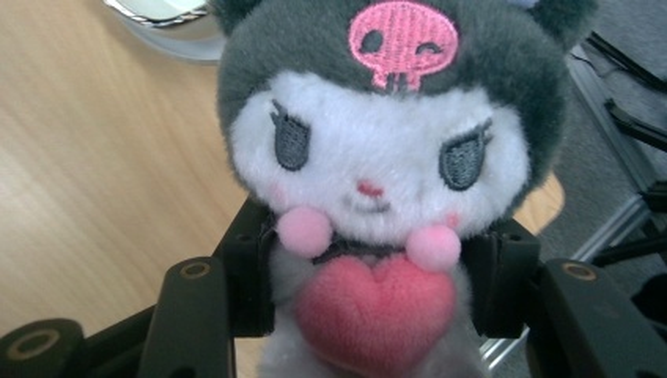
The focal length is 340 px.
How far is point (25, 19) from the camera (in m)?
0.273
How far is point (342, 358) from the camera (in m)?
0.070
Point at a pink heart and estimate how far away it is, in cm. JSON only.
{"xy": [373, 311], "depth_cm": 6.8}
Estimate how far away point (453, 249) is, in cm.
7.0
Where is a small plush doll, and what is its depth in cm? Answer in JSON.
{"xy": [392, 101], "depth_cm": 6.3}
